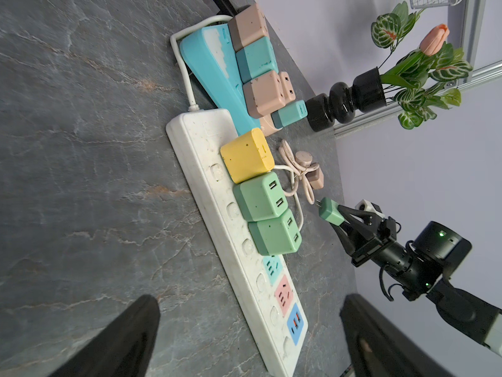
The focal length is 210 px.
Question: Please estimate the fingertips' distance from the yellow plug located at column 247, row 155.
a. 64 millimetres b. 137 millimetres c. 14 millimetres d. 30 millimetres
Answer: b. 137 millimetres

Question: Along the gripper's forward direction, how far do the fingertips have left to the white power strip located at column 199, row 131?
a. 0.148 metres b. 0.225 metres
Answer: a. 0.148 metres

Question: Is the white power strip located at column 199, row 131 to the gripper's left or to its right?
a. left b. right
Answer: a. left

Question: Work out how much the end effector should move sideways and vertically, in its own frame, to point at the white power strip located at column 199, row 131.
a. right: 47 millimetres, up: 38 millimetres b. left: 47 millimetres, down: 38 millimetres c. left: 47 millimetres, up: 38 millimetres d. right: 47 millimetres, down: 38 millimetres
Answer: c. left: 47 millimetres, up: 38 millimetres

